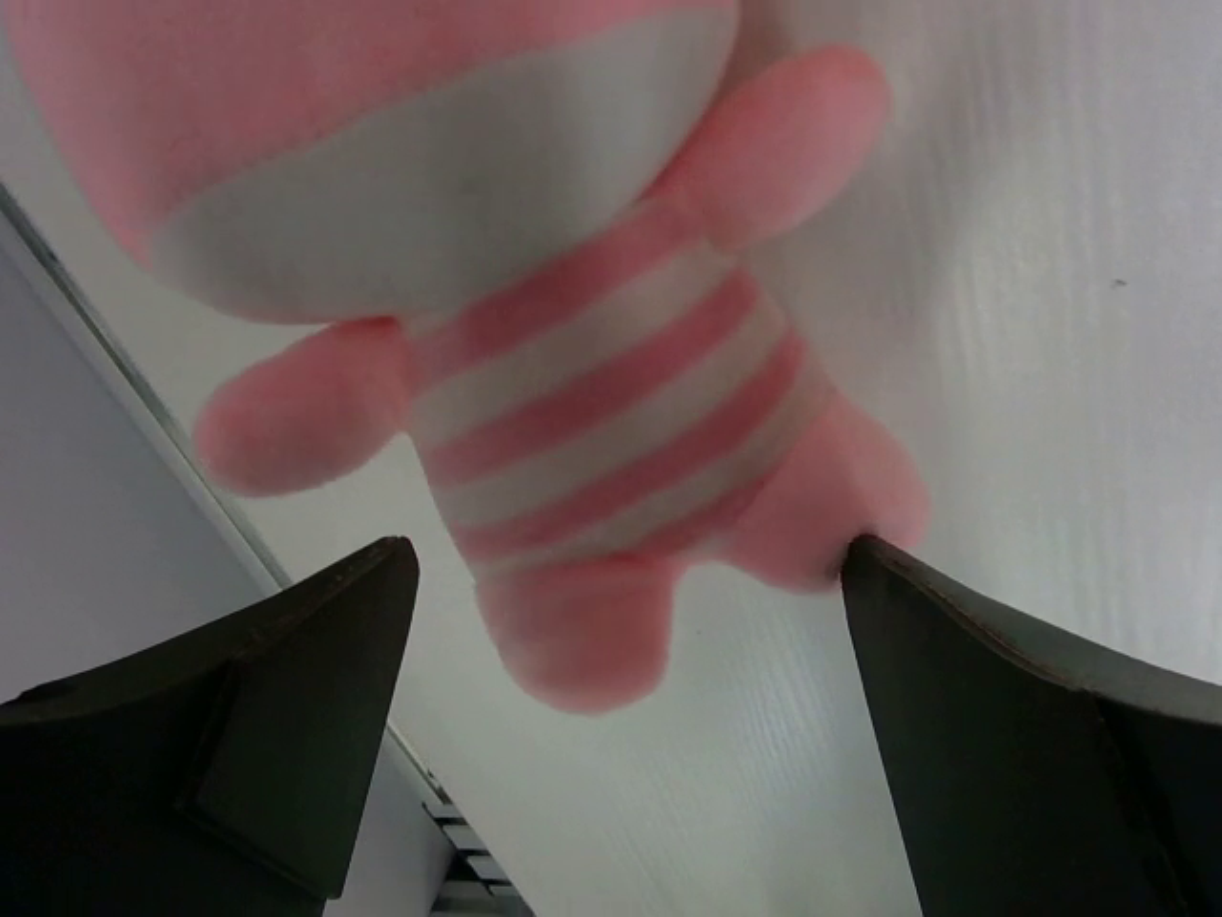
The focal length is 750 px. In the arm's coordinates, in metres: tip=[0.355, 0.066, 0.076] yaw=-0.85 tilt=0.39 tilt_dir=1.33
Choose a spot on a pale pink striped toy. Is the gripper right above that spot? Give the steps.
Pale pink striped toy: pixel (516, 199)
Going straight down, the gripper lands at: (625, 555)
Offset right in the picture ≈ -0.015 m
Offset up in the picture ≈ 0.069 m
Picture right, in the arm's axes = (cos(yaw), sin(yaw)) = (cos(-0.85), sin(-0.85)) = (0.660, -0.751)
Picture up, in the arm's axes = (-sin(yaw), cos(yaw)) = (0.751, 0.660)
Move = offset right × picture right + offset up × picture up = -0.015 × (0.660, -0.751) + 0.069 × (0.751, 0.660) = (0.042, 0.057) m
New position = tip + move = (0.355, 0.066) + (0.042, 0.057) = (0.397, 0.123) m
Length of the move = √(0.042² + 0.057²) = 0.071 m
Lined up (within 0.02 m)? 0.071 ≥ 0.02, so no
